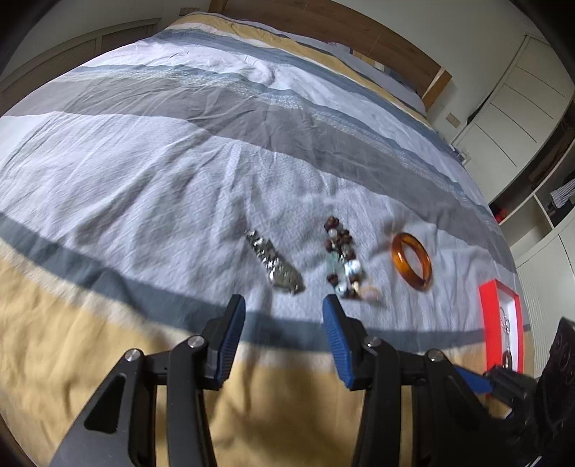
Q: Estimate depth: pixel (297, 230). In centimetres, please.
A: ~19.2 centimetres.
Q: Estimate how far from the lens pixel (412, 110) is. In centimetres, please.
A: ~104.2 centimetres.
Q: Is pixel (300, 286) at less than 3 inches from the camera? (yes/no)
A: No.
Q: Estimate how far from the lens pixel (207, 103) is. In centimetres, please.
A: ~26.0 centimetres.
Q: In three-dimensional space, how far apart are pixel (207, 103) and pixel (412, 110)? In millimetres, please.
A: ~1368 millimetres.
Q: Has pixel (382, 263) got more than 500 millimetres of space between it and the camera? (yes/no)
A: No.
